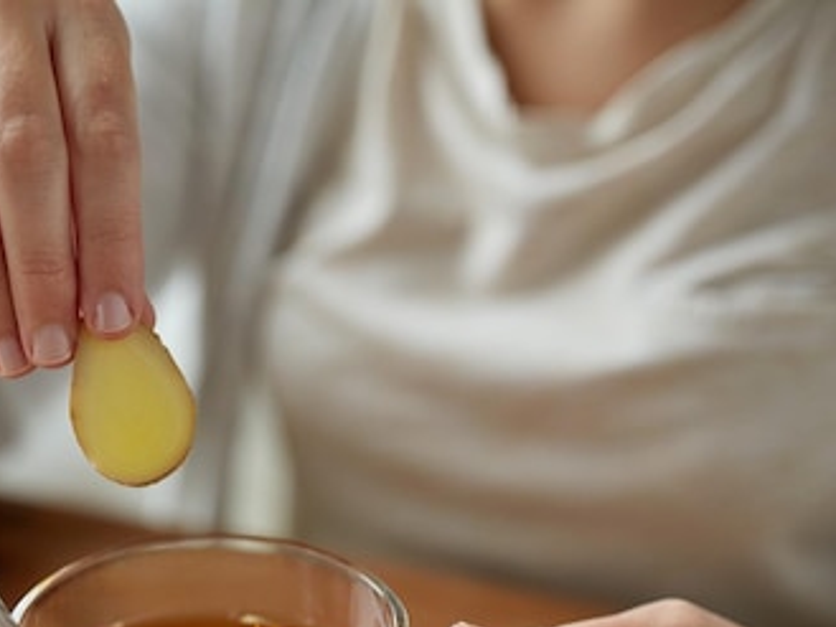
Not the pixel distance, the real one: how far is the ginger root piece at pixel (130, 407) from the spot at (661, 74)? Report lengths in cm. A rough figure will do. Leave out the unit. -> 29
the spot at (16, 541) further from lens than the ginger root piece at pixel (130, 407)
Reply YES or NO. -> YES.
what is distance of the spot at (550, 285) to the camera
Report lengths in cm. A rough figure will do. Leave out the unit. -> 80
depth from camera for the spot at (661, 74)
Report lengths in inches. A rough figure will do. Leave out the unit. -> 30
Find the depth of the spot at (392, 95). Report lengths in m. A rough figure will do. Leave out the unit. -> 0.81
